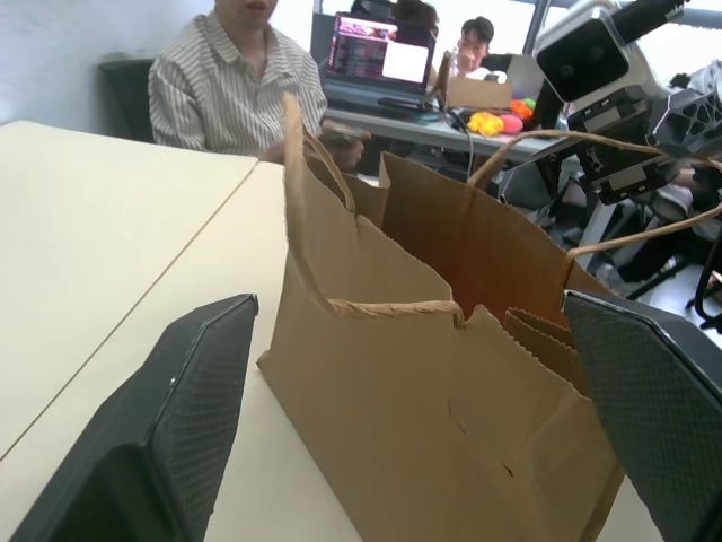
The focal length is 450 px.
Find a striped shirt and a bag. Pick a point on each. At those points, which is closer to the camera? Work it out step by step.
Striped shirt: pixel (211, 104), depth ≈ 95.2 cm
Bag: pixel (445, 434), depth ≈ 16.7 cm
Depths: 16.7 < 95.2
Answer: bag
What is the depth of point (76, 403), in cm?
29.8
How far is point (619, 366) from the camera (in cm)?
8.0
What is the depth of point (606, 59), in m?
0.25
